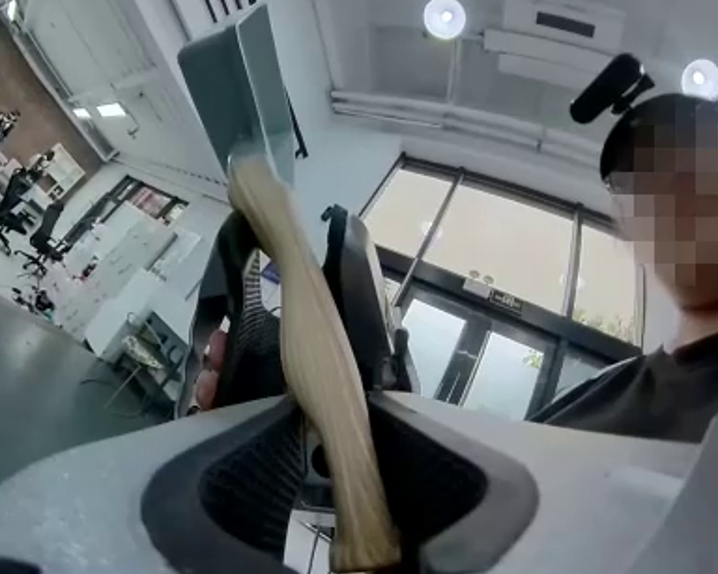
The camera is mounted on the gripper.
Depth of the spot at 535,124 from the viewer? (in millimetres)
About 2780 mm.
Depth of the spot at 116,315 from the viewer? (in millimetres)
About 2230 mm.
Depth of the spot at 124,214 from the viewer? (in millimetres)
About 4038 mm.
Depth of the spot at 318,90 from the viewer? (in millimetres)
About 3440 mm.
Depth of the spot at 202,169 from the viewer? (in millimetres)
About 3431 mm.
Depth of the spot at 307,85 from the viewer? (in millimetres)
About 3185 mm.
